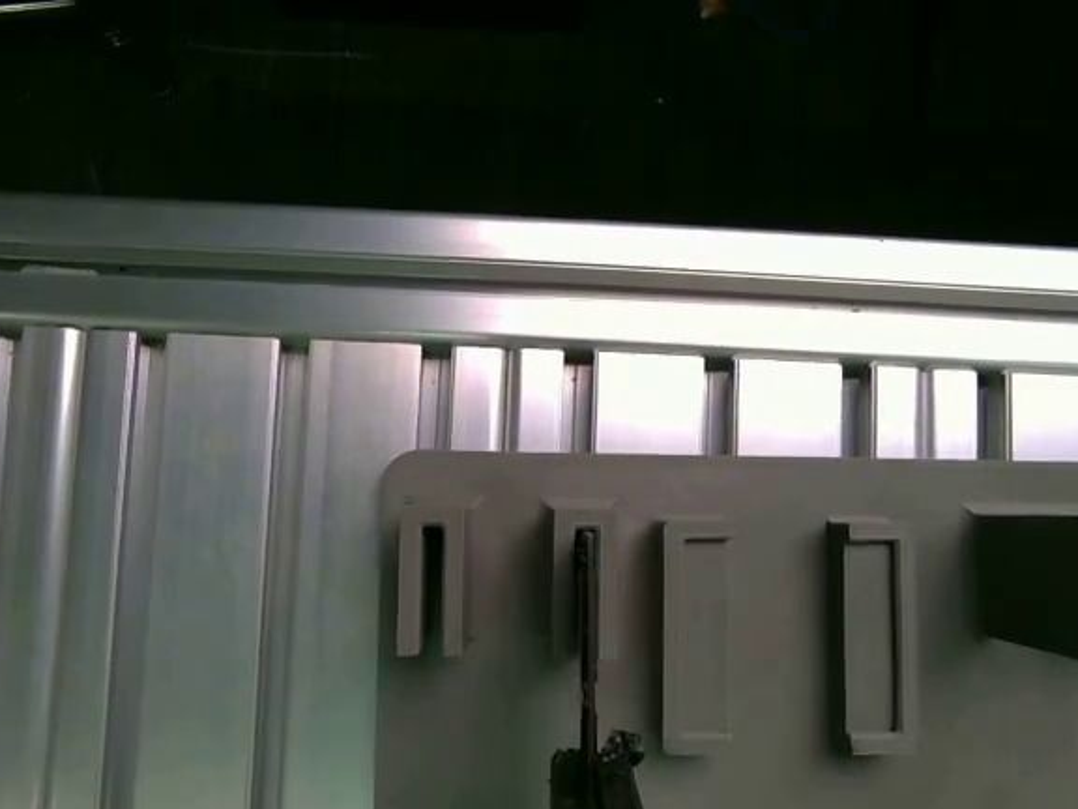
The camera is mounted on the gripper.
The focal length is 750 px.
Where along the depth axis is the grey slot block @ (873, 600), counting from the camera?
Options: 48 mm | 24 mm | 95 mm | 189 mm
189 mm
Okay, and how long is the grey slot block @ (873, 600)?
Options: 59 mm | 96 mm | 36 mm | 157 mm
59 mm
How wide do my fingers need to spread to hold the grey slot block @ (873, 600)?
20 mm
